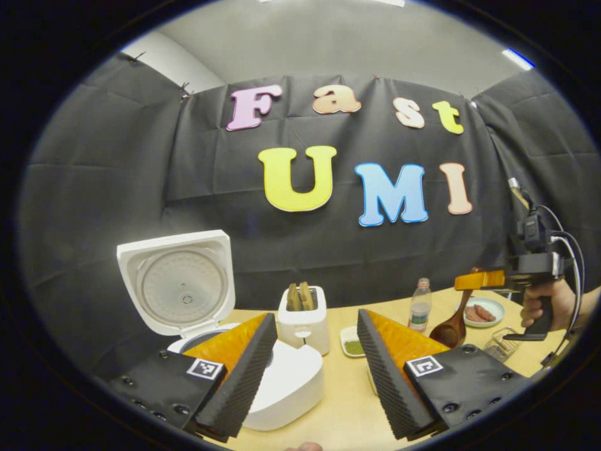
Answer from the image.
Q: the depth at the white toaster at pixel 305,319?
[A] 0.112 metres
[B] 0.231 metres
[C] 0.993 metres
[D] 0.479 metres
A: [D] 0.479 metres
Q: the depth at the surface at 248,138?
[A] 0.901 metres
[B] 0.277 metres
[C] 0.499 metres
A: [A] 0.901 metres
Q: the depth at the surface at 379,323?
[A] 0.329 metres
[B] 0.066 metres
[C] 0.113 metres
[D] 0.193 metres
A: [C] 0.113 metres
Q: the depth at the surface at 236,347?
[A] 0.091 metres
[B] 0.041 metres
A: [A] 0.091 metres
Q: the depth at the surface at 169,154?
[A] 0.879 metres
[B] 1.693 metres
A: [A] 0.879 metres
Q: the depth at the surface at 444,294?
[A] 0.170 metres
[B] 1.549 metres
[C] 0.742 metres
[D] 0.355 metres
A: [C] 0.742 metres
